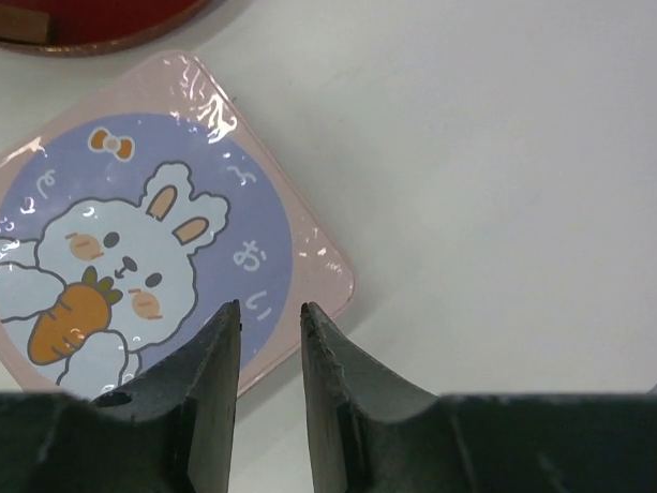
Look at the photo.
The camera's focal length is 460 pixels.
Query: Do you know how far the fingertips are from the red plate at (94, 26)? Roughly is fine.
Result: 26 cm.
